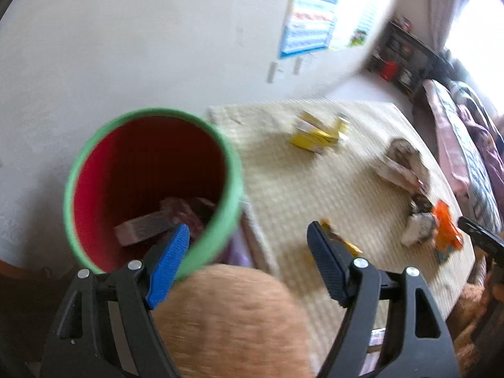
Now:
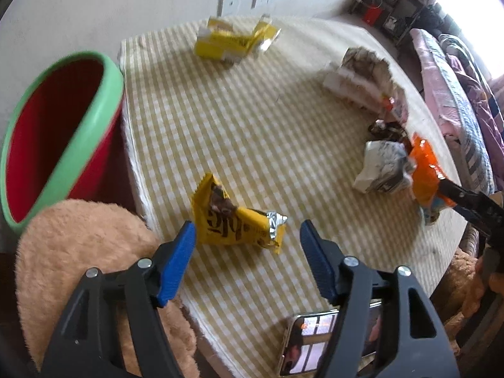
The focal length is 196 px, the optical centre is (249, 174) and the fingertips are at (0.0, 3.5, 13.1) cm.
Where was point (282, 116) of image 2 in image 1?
[354, 199]
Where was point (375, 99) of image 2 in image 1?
[410, 182]
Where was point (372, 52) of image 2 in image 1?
[409, 145]
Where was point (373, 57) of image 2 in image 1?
[411, 149]
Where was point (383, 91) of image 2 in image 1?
[415, 175]
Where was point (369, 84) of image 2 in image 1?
[407, 171]
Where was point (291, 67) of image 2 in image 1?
[354, 156]
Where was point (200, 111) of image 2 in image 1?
[303, 195]
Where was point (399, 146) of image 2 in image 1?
[430, 216]
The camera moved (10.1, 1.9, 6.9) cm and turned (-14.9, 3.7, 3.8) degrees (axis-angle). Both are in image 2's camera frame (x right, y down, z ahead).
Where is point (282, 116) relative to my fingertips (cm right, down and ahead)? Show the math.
Same point in image 1: (354, 199)
Lens distortion: too large to triangulate
Depth by eye ≈ 19.2 cm
Right of the camera ≈ 3.4 cm
Down from the camera ≈ -6.0 cm
Offset = (right, down, depth) - fingertips = (3.4, -6.0, 19.2) - (0.0, 3.5, 13.1) = (3.4, -9.5, 6.1) cm
Between the fingers? no
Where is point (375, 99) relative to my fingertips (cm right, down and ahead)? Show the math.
Same point in image 1: (410, 182)
Lens distortion: too large to triangulate
Depth by eye ≈ 18.7 cm
Right of the camera ≈ 15.1 cm
Down from the camera ≈ -9.0 cm
Offset = (right, down, depth) - fingertips = (15.1, -9.0, 18.7) - (0.0, 3.5, 13.1) = (15.1, -12.5, 5.6) cm
Between the fingers? no
